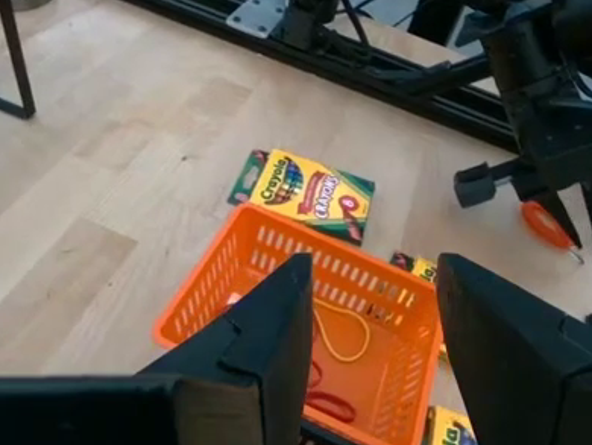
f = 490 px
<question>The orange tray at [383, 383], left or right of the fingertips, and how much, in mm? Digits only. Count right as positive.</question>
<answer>+25</answer>
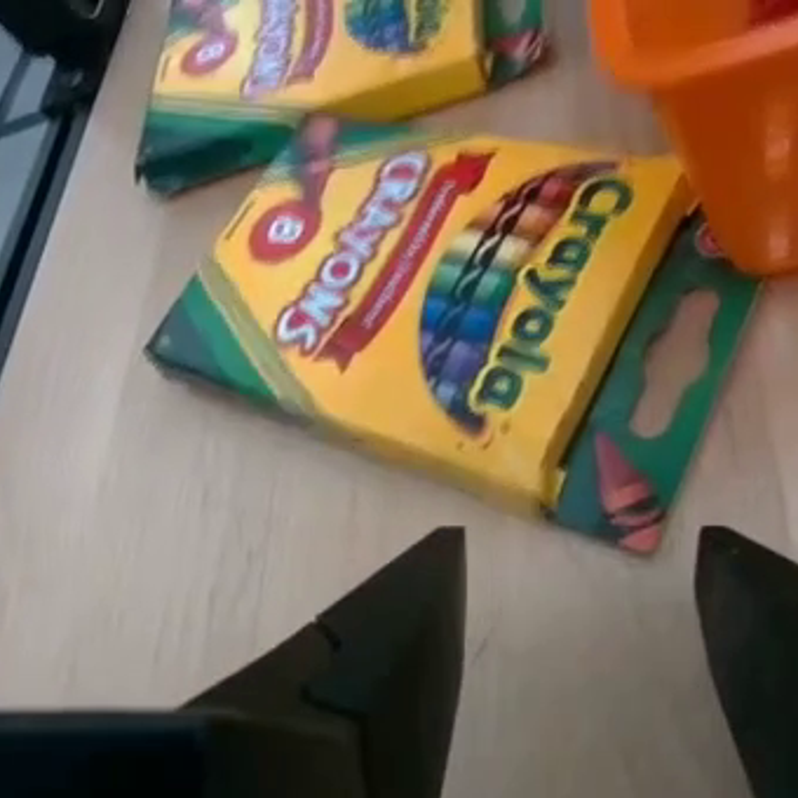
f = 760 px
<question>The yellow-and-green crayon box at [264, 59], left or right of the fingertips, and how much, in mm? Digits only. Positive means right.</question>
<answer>-77</answer>
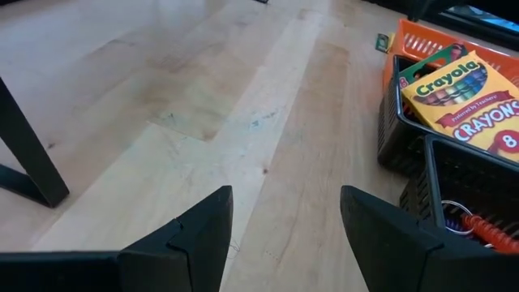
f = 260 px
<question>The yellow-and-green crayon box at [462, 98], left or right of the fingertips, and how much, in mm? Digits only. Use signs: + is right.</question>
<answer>+148</answer>
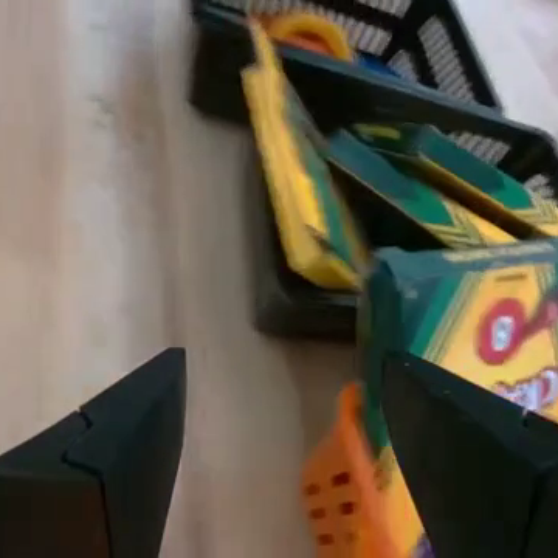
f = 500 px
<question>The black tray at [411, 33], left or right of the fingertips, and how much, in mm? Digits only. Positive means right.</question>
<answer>+97</answer>
